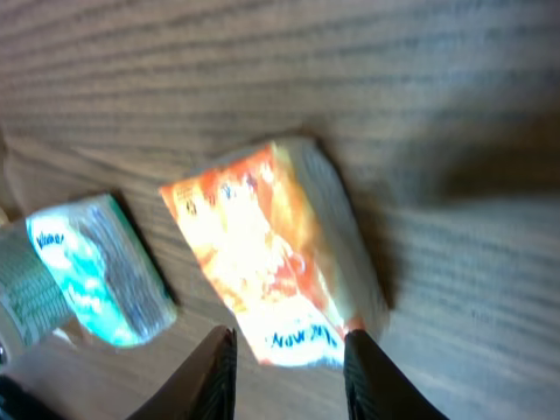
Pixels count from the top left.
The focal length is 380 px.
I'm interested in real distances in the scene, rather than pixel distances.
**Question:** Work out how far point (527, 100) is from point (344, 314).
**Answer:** The distance of point (527, 100) from point (344, 314) is about 72 millimetres.

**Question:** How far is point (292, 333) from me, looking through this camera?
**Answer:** Measured from the camera, point (292, 333) is 120 millimetres away.

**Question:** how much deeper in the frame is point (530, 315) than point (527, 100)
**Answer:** The depth of point (530, 315) exceeds that of point (527, 100) by 22 millimetres.

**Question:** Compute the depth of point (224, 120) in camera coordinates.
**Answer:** The estimated depth of point (224, 120) from the camera is 132 millimetres.

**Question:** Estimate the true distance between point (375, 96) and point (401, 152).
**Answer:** The real-world distance between point (375, 96) and point (401, 152) is approximately 17 millimetres.

